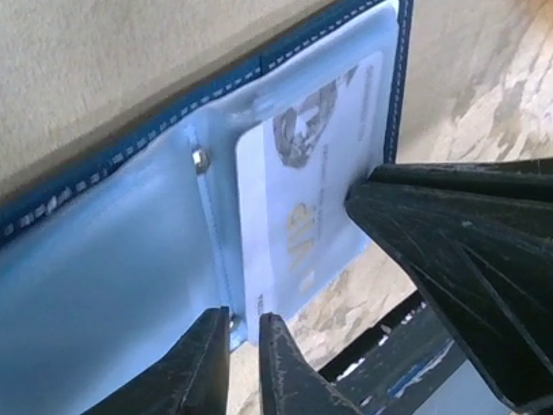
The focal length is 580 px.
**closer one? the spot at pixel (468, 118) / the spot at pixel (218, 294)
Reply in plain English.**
The spot at pixel (218, 294) is in front.

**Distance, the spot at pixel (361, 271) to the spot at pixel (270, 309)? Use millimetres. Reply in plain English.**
Close to 67 mm.

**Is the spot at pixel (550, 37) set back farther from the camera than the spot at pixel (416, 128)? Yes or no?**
Yes.

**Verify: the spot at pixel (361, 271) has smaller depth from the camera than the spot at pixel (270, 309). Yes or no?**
No.

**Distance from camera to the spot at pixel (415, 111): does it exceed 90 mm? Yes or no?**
Yes.

